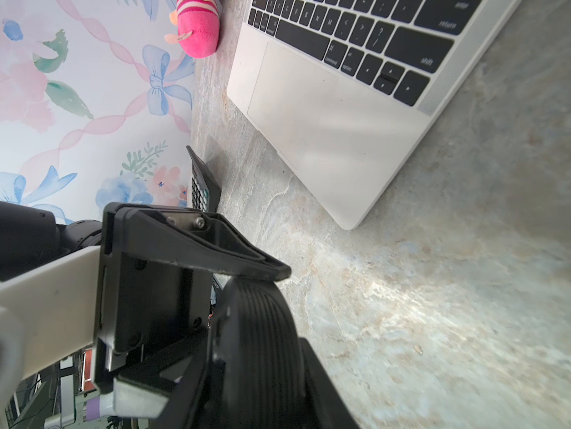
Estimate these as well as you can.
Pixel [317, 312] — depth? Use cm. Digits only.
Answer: 25.1
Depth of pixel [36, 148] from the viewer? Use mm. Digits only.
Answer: 446
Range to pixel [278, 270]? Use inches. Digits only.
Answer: 4.2
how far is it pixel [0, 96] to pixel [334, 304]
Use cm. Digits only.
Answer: 67.9
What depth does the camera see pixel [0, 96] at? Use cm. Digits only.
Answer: 39.5
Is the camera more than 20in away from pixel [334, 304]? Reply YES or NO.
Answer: NO
